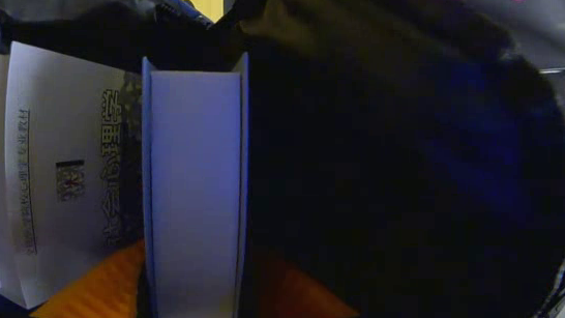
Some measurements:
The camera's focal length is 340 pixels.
**Depth of pixel 138,2 from the viewer?**
193 millimetres

**Give me the depth of pixel 112,313.**
85 millimetres

**Given pixel 188,92 and pixel 71,69, return the one farther from the camera.**
pixel 71,69

**Between pixel 168,302 and pixel 112,313, what's the distance?**
26 millimetres

**Is it more than 200 millimetres from the camera to pixel 168,302?**
no

**distance from camera to pixel 165,121?**
95 millimetres

